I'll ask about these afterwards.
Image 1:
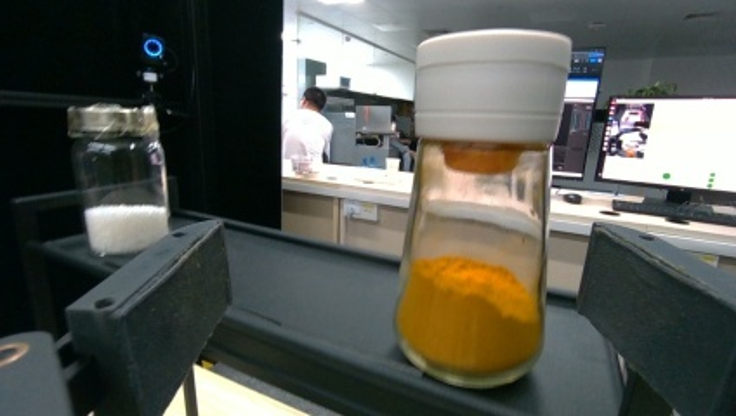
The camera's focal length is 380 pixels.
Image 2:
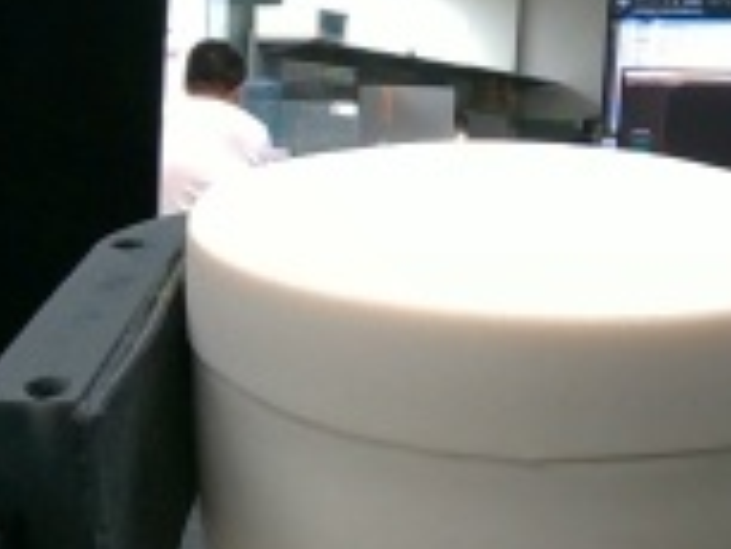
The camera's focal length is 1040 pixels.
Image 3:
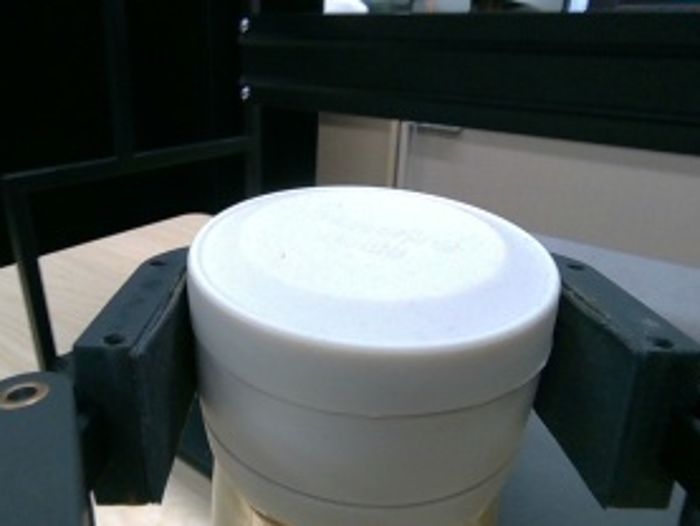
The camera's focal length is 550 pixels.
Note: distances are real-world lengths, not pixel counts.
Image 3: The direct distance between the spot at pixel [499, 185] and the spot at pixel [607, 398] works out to 1.5 m.
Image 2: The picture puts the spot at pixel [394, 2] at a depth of 5.6 m.
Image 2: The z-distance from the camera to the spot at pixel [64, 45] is 1.3 m.
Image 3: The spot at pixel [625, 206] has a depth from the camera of 1.3 m.
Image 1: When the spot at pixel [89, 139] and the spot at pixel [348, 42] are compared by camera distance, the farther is the spot at pixel [348, 42].
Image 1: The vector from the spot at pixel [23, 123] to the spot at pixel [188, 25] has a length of 0.5 m.
